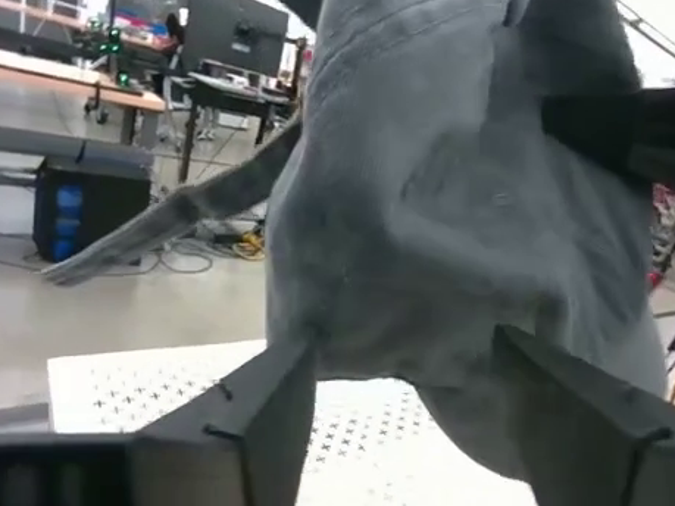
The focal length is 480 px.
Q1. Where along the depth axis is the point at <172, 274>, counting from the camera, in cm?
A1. 277.1 centimetres

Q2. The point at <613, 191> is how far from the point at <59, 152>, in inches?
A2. 110.5 inches

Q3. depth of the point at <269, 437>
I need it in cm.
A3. 7.1 centimetres

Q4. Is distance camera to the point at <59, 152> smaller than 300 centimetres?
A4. Yes

